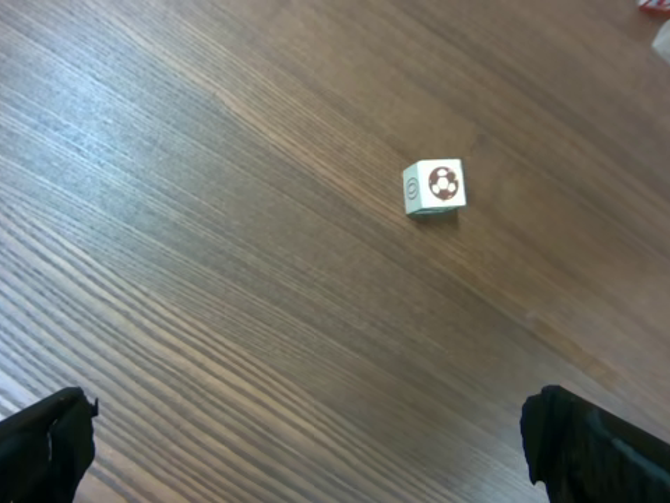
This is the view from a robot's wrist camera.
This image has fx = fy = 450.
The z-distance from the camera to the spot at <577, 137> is 13.9 inches.
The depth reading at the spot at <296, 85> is 12.0 inches.
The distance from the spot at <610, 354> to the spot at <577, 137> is 6.5 inches.
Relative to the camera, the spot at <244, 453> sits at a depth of 10.9 inches.
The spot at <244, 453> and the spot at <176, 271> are 4.7 inches apart.
